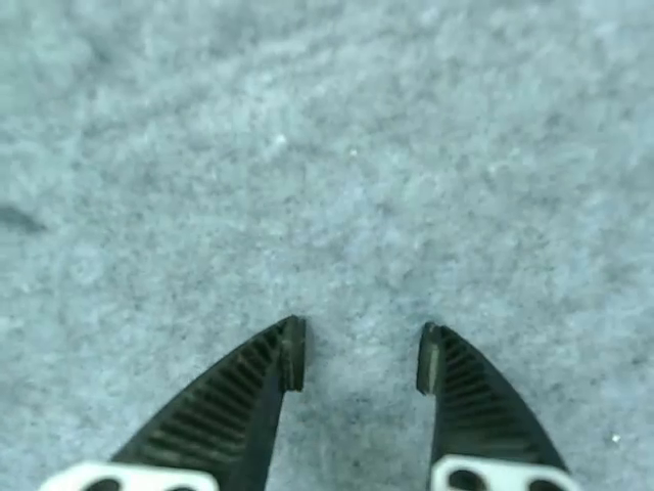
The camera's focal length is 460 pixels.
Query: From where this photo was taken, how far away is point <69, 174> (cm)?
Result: 10.5
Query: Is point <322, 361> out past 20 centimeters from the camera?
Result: No
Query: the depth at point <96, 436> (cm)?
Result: 13.3
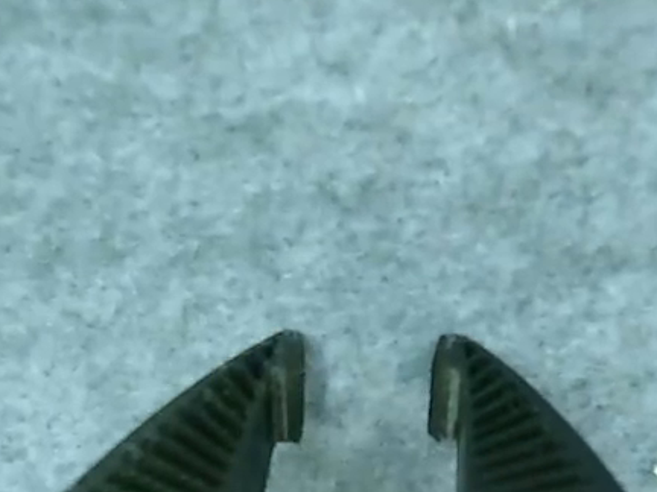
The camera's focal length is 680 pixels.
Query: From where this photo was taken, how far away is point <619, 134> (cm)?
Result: 10.2
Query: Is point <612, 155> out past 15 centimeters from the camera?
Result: No
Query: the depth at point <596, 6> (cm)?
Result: 9.5
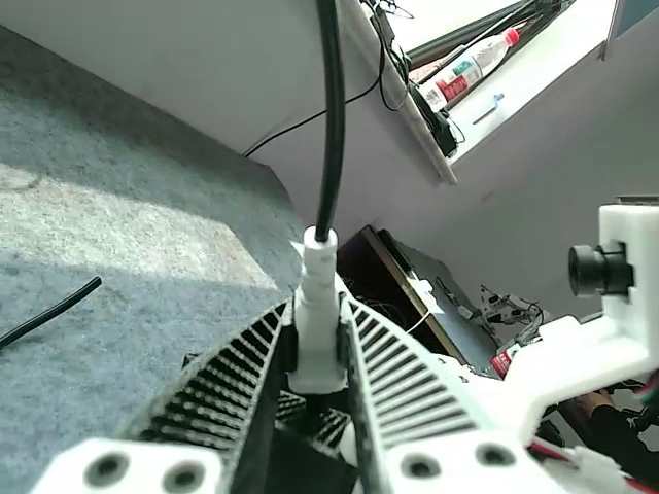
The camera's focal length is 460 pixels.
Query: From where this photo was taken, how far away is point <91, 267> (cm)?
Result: 29.8
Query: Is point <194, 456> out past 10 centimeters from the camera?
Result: No
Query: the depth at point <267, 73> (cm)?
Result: 62.7
